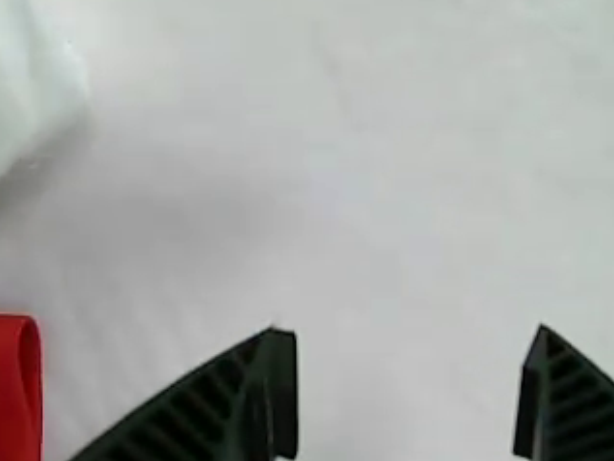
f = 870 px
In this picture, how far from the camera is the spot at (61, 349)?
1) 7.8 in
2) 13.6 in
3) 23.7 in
1)
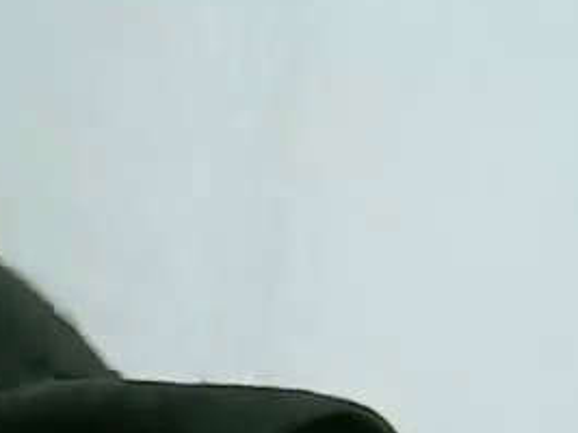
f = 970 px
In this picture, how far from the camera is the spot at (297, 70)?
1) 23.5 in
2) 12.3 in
2)
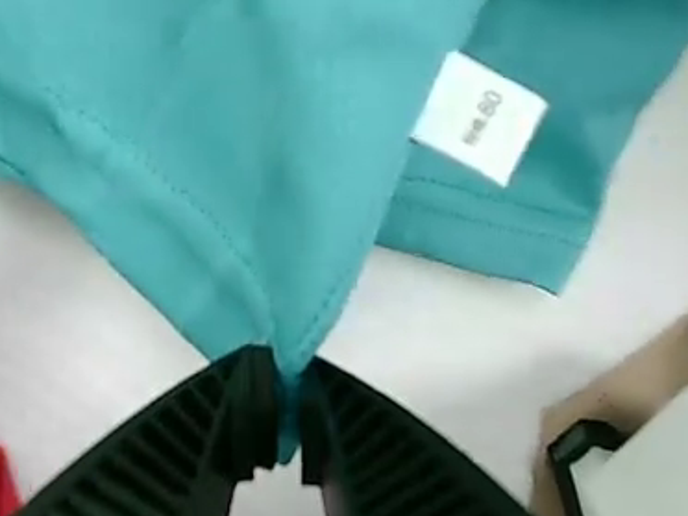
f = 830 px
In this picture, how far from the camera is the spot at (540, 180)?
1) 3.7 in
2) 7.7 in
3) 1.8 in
2)
